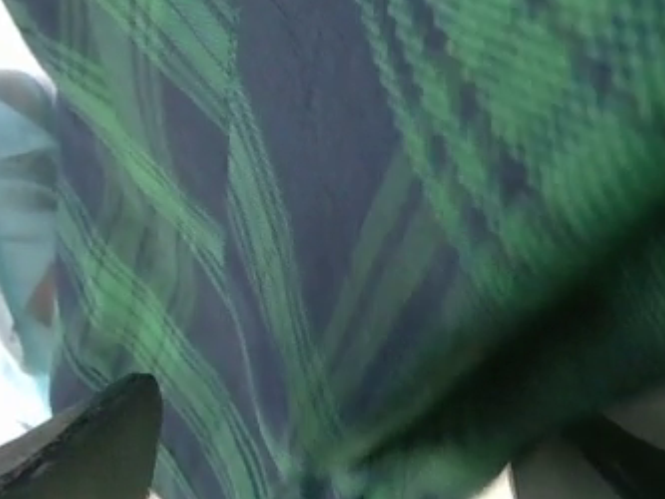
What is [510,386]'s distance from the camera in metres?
0.115

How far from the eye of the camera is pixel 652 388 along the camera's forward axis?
96 millimetres

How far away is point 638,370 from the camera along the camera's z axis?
0.309 feet

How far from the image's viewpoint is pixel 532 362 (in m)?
0.109

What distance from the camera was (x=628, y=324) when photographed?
0.093 metres

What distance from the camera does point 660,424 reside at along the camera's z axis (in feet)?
0.348

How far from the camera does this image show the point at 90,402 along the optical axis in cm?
12.6

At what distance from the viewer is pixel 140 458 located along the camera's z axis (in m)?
0.133
